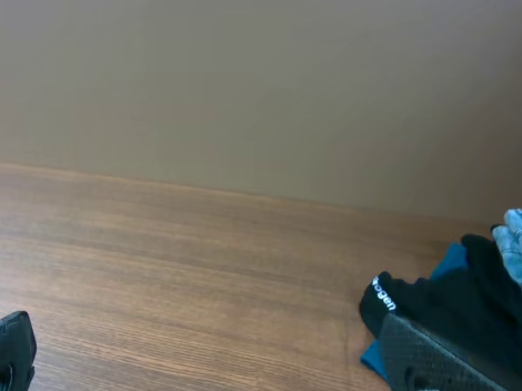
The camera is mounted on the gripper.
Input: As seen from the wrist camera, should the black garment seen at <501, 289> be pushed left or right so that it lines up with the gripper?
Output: Left
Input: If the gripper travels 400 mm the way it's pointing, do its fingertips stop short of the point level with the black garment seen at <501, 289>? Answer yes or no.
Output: No
